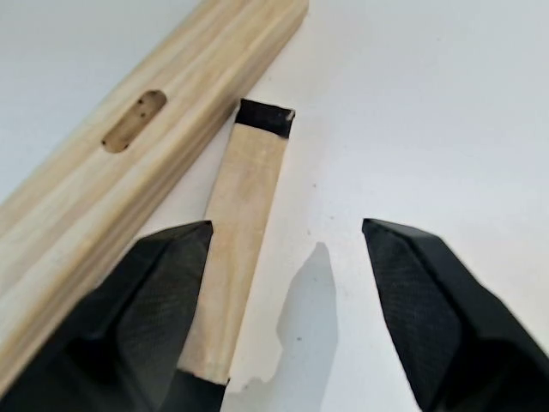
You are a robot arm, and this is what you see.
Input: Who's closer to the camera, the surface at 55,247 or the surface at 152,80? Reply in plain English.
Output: Of the two, the surface at 55,247 and the surface at 152,80, the one nearest the camera is the surface at 55,247.
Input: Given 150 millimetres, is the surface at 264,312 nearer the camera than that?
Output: yes
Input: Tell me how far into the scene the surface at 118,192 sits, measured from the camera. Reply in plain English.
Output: From where the picture was taken, the surface at 118,192 is about 93 millimetres away.
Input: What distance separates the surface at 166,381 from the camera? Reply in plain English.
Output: The camera sees the surface at 166,381 at a depth of 70 millimetres.
